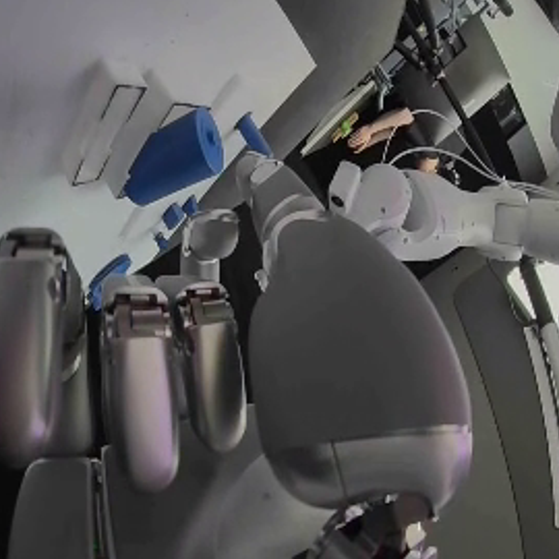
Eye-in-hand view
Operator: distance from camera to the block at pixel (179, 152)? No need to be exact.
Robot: Roughly 0.14 m
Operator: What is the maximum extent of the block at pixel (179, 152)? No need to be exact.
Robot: Roughly 0.06 m
